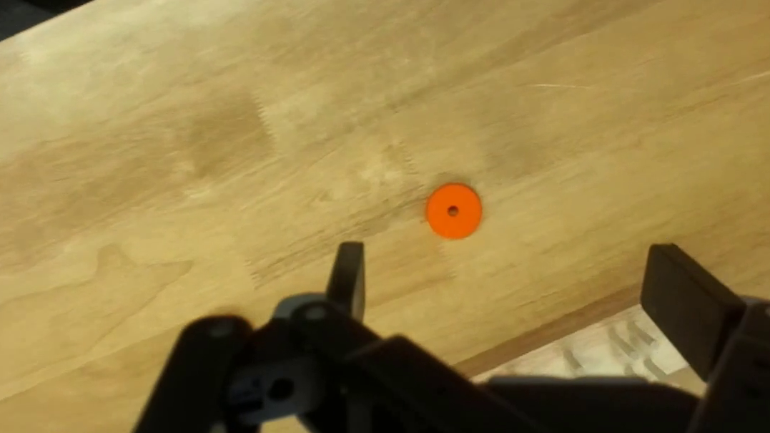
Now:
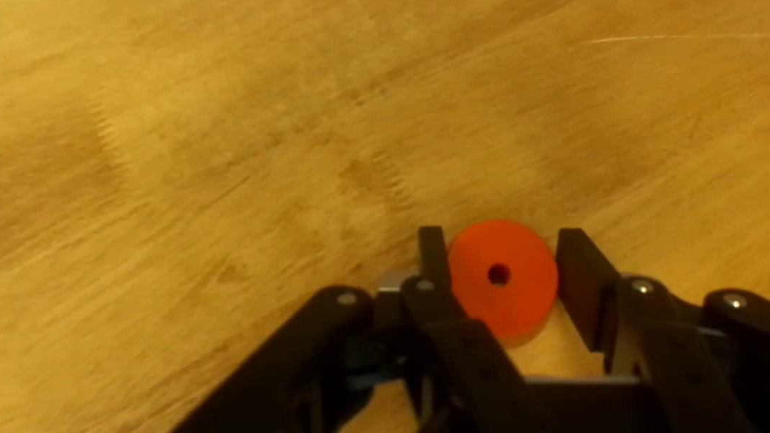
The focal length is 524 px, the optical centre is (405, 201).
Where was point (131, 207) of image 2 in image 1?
[277, 158]
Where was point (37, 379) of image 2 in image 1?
[240, 234]
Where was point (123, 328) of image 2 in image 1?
[276, 216]
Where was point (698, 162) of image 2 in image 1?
[571, 165]
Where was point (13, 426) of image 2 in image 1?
[232, 252]
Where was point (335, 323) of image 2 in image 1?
on the gripper
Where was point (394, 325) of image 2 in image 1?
on the gripper
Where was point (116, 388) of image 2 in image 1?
[275, 242]
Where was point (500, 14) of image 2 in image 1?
[483, 61]
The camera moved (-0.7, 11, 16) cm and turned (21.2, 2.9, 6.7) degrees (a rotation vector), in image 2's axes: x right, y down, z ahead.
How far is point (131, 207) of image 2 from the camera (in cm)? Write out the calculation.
Match in image 1: (277, 158)
Lens distortion: small
With the camera's turn undone = (277, 158) rotated by (-21.2, -2.9, -6.7) degrees = (249, 375)
Disparity in y = 375 - 207 = 168 px
Pixels from centre = 375 - 201 = 174 px
Depth = (focal length * move down - pixels from centre * move ahead) / disparity = (524 * 11 - 174 * 16) / 168 = (5764 - 2784) / 168 = 2980 / 168 = 17.7 cm
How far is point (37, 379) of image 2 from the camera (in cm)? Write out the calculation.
Match in image 1: (240, 234)
Lens distortion: small
With the camera's turn undone = (240, 234) rotated by (-21.2, -2.9, -6.7) degrees = (208, 470)
Disparity in x = 208 - 37 = 171 px
Pixels from centre = 208 - 405 = -197 px
Depth = (focal length * move right - pixels from centre * move ahead) / disparity = (524 * (-0.7) - (-197) * 16) / 171 = (-366.8 - (-3152)) / 171 = 2785.2 / 171 = 16.3 cm
